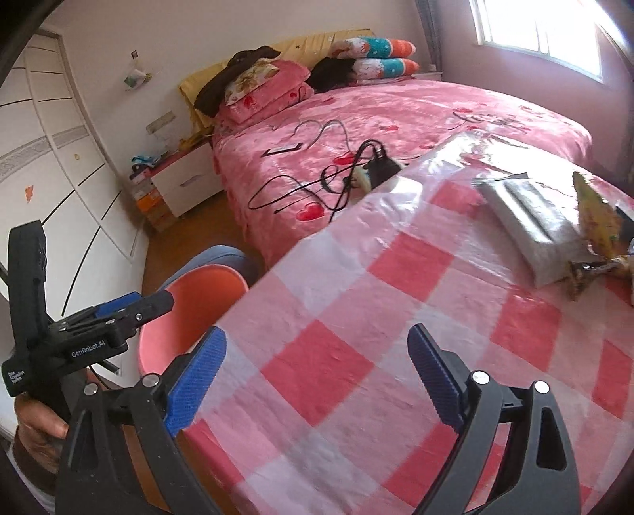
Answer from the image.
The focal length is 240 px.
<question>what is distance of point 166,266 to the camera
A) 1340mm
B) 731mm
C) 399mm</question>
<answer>A</answer>
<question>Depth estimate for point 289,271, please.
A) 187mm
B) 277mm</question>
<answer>A</answer>
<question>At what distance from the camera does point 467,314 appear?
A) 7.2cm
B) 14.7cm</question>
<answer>B</answer>
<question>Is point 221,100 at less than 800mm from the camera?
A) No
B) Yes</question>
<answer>A</answer>
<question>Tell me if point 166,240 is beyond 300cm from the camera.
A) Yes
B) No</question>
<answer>B</answer>
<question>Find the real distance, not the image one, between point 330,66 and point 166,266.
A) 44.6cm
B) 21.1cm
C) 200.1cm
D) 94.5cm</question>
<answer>C</answer>
